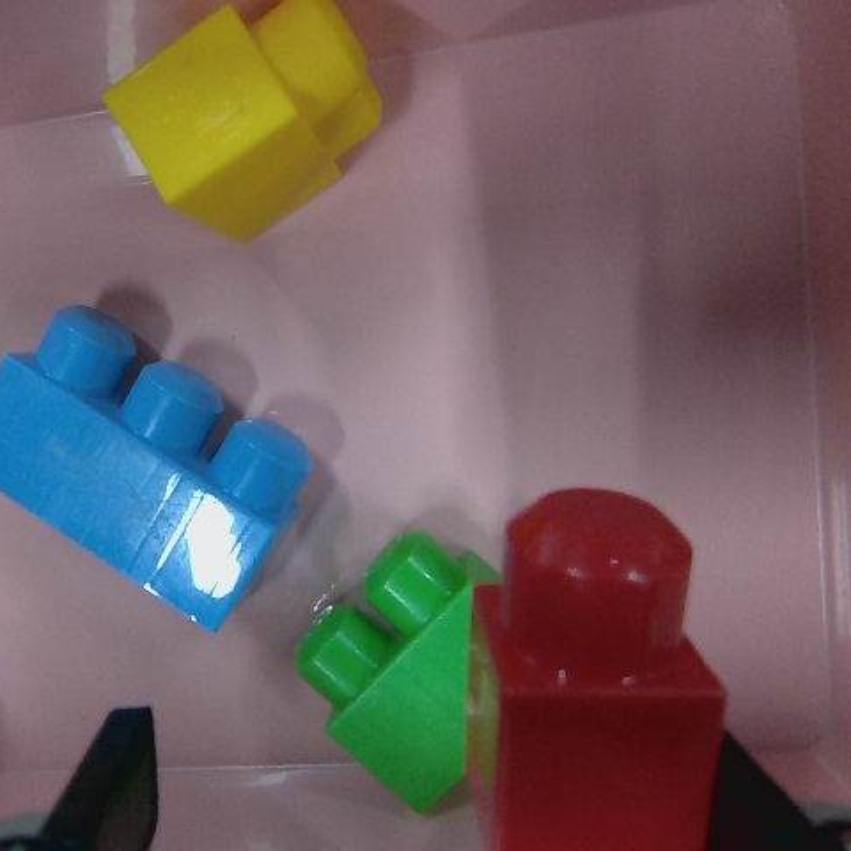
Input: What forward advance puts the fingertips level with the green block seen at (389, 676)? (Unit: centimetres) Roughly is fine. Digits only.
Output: 7
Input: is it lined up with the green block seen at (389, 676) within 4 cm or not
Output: Yes
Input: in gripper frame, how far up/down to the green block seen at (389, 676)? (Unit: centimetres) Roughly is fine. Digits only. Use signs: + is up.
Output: -2
